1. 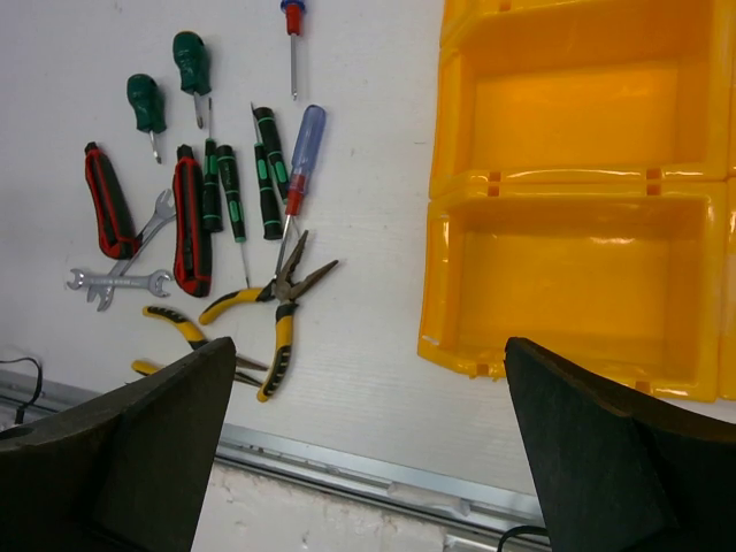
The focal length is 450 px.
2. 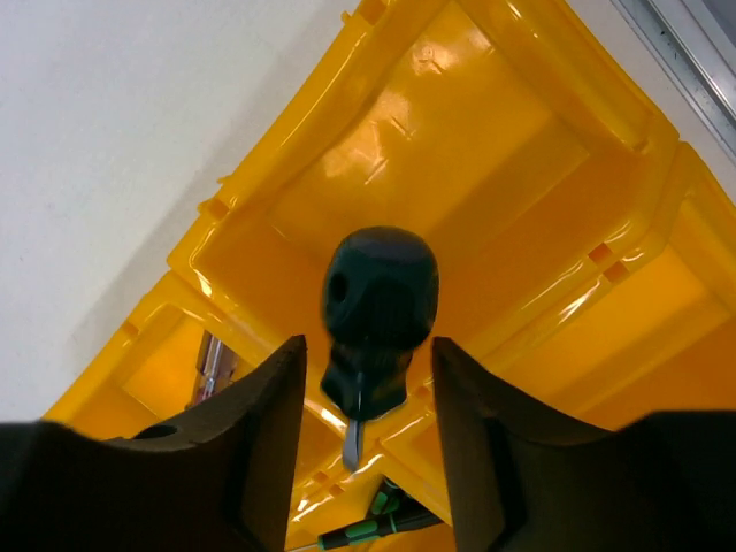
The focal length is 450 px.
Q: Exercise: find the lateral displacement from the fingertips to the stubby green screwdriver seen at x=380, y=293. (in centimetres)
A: 0.4 cm right
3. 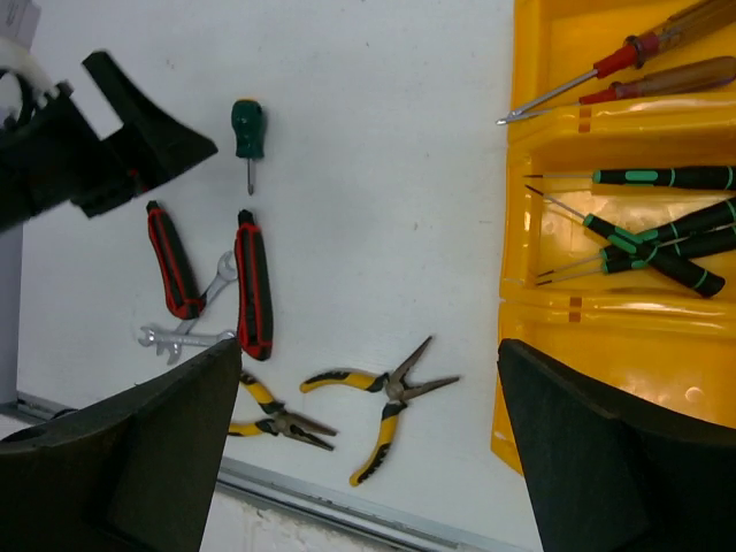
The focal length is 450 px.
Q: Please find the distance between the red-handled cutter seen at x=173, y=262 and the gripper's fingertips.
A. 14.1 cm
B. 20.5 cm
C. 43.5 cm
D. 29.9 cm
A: C
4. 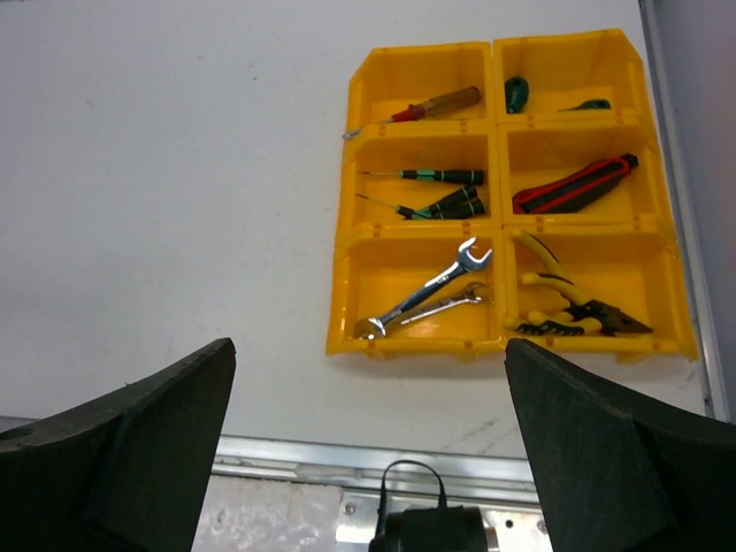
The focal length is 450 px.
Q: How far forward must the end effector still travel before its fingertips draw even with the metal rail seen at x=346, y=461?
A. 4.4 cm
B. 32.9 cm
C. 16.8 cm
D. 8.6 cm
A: D
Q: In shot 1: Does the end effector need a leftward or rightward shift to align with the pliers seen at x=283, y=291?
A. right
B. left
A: B
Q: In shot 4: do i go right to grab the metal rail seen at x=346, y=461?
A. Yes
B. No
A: B
